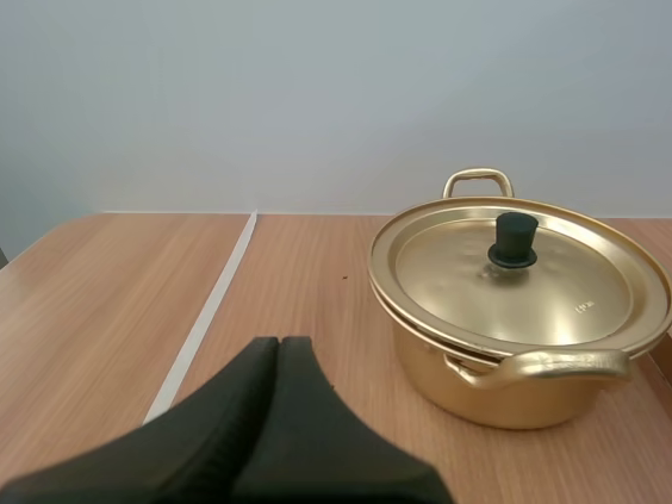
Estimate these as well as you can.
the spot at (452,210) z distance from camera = 13.3 inches
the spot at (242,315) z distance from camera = 14.3 inches
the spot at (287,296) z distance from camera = 15.1 inches
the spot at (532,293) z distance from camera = 9.8 inches
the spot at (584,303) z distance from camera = 9.6 inches
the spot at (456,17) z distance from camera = 15.4 inches
